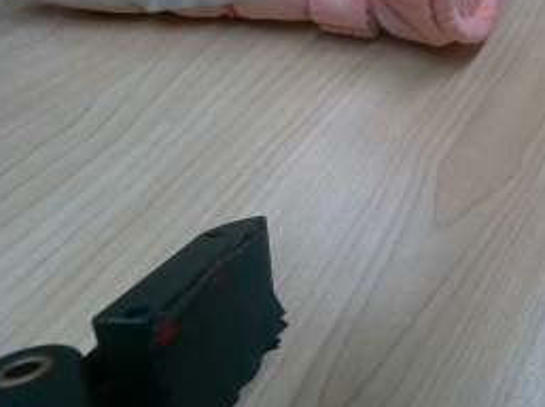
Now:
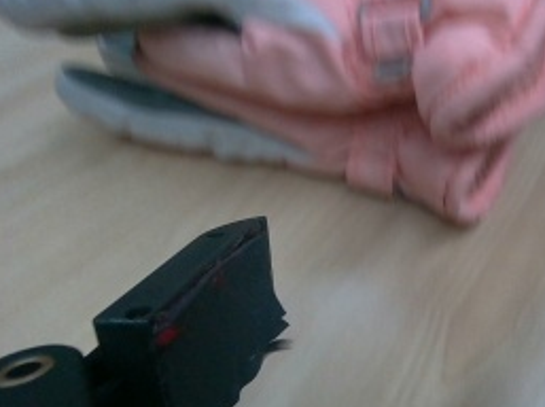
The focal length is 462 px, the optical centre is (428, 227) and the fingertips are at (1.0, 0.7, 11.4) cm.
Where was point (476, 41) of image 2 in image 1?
out of view
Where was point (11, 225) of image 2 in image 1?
out of view
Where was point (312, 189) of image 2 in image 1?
[272, 41]
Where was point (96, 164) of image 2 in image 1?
[0, 33]
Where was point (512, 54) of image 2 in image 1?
out of view
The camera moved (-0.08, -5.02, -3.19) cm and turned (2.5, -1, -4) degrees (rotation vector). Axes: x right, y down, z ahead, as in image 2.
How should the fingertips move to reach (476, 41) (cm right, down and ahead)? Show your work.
In image 1: out of view, so can't triangulate
Depth ≈ 14.9 cm
Right of the camera = (x - centre x) * depth / focal length = (476 - 428) * 14.9 / 462 = 1.5 cm
Down from the camera = (y - centre y) * depth / focal length = (41 - 227) * 14.9 / 462 = -6.0 cm
Offset = (right, down, depth) - fingertips = (1.5, -6.0, 14.9) - (1.0, 0.7, 11.4) = (0.5, -6.7, 3.5) cm
Between the fingers? no
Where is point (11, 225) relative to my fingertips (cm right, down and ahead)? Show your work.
In image 1: out of view, so can't triangulate
Depth ≈ 19.7 cm
Right of the camera ≈ -18.0 cm
Down from the camera ≈ -0.1 cm
Offset = (right, down, depth) - fingertips = (-18.0, -0.1, 19.7) - (1.0, 0.7, 11.4) = (-19.0, -0.8, 8.3) cm
Between the fingers? no
